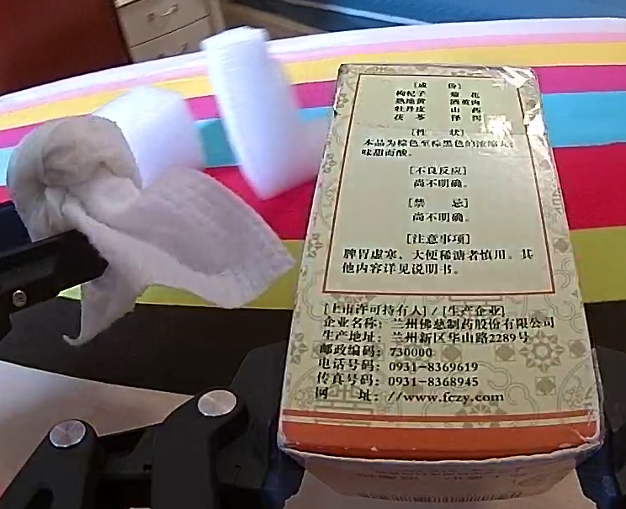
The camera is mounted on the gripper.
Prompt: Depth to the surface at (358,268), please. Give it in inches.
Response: 3.6 inches.

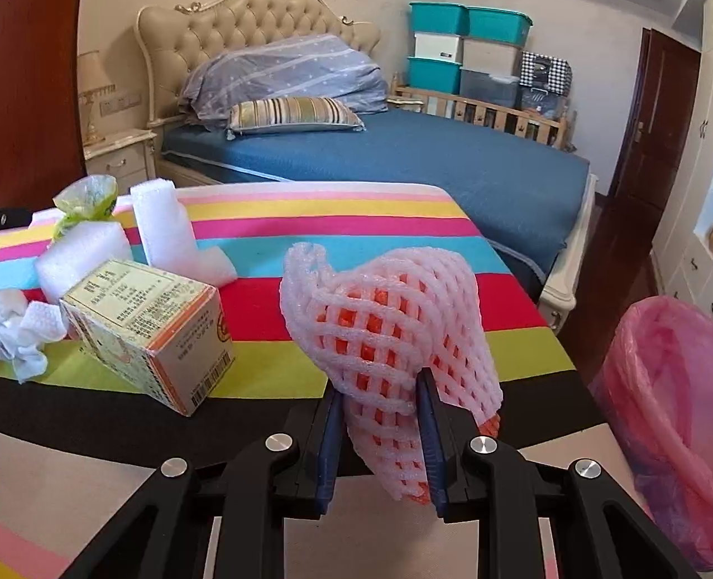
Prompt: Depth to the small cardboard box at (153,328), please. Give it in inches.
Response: 5.3 inches.

